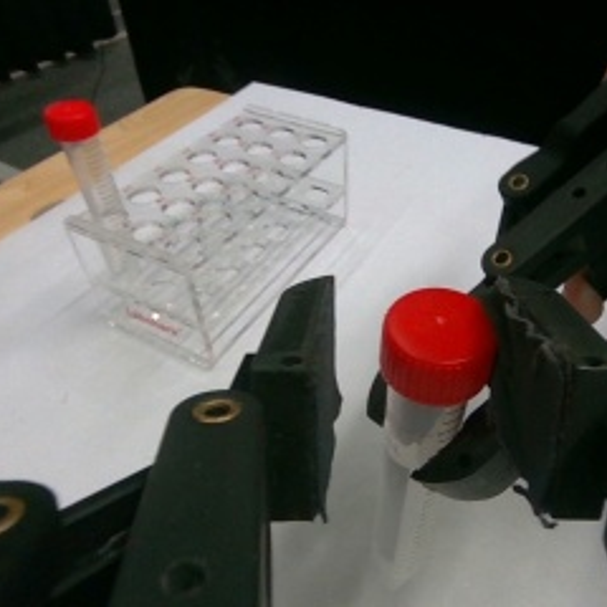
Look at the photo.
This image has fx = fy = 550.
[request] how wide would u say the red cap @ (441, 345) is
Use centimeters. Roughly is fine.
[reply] ~2 centimetres.
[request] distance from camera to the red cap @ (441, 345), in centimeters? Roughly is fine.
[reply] ~10 centimetres.
